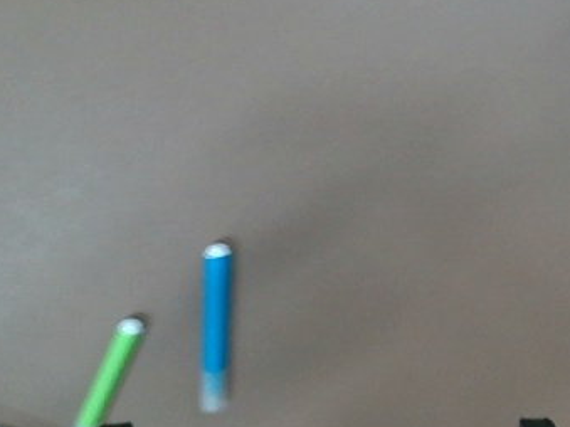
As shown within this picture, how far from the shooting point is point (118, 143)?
45.6 cm

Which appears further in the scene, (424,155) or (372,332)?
(372,332)

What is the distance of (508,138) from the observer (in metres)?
0.415

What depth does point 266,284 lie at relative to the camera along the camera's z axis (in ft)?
1.553

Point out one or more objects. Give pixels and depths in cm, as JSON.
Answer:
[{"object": "blue marker", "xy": [217, 318], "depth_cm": 47.5}]

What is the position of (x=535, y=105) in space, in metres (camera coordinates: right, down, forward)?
(0.163, -0.071, 0.406)

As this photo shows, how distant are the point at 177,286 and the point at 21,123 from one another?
15.3 cm

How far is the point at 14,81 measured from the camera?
0.452 meters

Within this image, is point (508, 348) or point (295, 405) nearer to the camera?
point (508, 348)

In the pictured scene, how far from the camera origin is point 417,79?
41.2 cm

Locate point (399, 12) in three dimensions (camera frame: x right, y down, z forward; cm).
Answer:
(7.2, -12.7, 40.0)

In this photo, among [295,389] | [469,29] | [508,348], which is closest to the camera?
[469,29]

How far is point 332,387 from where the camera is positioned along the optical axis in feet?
1.617

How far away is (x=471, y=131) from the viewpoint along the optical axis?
1.370 feet

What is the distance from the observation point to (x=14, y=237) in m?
0.489

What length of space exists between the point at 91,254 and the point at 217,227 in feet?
0.309

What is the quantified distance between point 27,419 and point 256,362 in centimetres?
18.9

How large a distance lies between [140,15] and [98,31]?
0.030m
